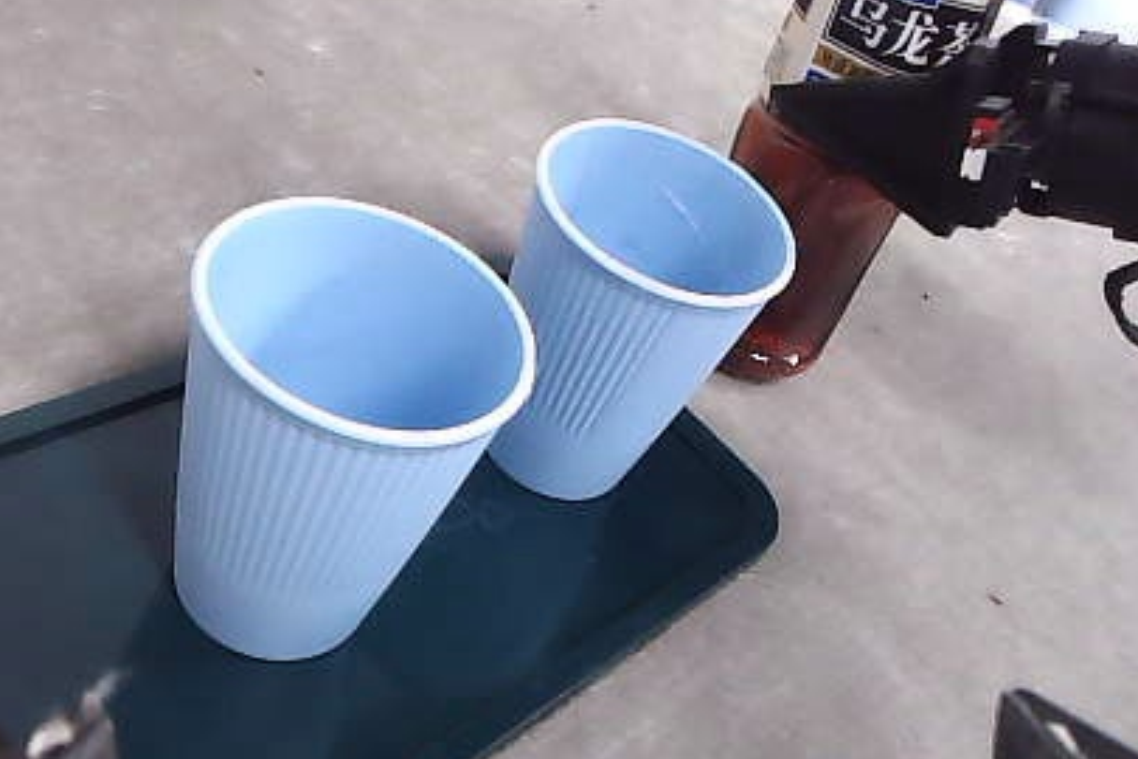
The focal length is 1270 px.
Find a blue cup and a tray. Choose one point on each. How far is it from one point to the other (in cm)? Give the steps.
Blue cup: at (358, 349), depth ≈ 36.4 cm
Tray: at (15, 532), depth ≈ 36.3 cm
Difference in the image plane ≈ 11.0 cm
Depth difference = 36.4 − 36.3 = 0.1 cm
Distance = √(difference in the image plane² + depth difference²) = √(11.0² + 0.1²) = 11.0 cm
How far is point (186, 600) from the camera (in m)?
0.361
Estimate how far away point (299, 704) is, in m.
0.358
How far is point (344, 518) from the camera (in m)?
0.307
